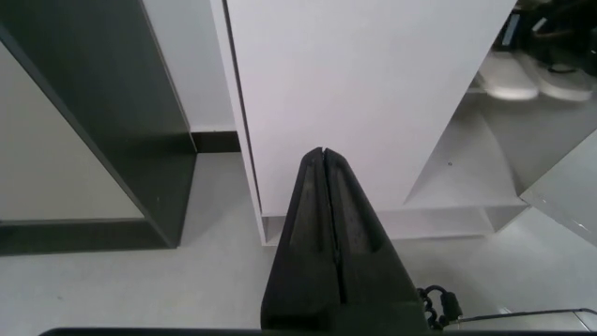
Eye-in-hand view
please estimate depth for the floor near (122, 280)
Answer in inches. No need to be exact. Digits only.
25
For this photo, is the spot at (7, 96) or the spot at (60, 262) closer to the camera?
spot at (7, 96)
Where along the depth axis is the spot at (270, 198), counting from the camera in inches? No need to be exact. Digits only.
21
